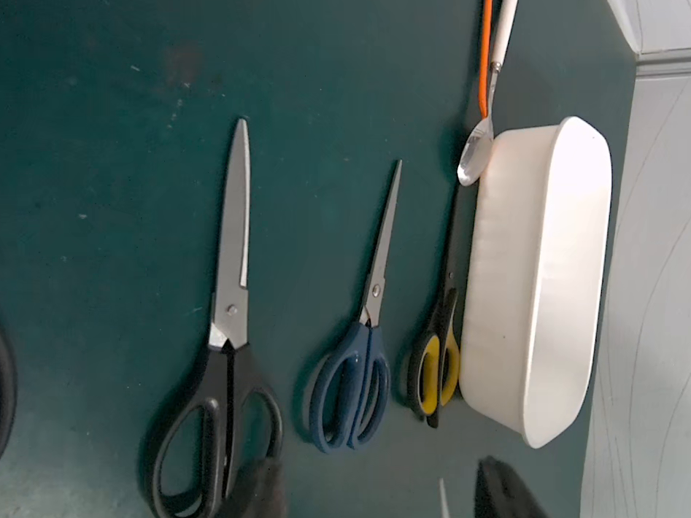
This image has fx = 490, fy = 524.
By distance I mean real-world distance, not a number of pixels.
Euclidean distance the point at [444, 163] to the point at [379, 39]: 10.4 cm
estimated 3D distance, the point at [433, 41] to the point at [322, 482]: 27.0 cm
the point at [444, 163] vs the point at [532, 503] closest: the point at [532, 503]
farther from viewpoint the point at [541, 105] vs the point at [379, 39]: the point at [541, 105]
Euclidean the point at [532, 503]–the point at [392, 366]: 25.6 cm
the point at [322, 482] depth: 30.0 cm
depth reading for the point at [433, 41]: 31.9 cm
